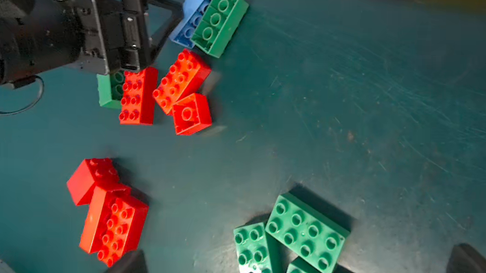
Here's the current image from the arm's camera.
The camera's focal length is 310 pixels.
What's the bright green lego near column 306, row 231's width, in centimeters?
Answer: approximately 3.5 cm
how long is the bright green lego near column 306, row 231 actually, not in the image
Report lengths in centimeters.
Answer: approximately 6.1 cm
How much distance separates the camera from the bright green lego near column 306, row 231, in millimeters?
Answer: approximately 249 mm
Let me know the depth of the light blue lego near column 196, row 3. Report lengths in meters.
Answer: approximately 0.324 m
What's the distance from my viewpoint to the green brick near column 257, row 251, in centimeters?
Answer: approximately 26.2 cm
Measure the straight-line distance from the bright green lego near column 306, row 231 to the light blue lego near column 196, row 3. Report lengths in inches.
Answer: approximately 9.2 in
